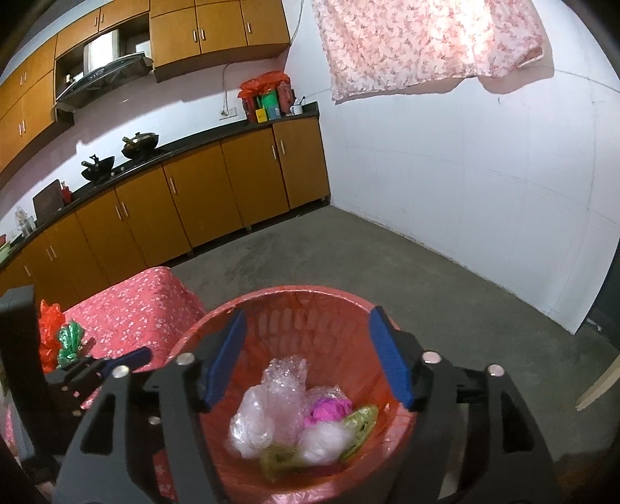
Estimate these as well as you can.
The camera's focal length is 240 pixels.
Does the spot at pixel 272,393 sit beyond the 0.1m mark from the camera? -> Yep
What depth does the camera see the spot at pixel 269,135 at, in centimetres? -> I'd estimate 150.1cm.
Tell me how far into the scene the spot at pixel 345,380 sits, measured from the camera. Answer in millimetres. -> Somewhere near 340mm.
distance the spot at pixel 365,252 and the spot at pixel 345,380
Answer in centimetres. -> It comes to 99.7cm.
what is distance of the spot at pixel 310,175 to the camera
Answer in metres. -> It's roughly 1.772m from the lens.
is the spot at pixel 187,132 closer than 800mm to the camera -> Nope
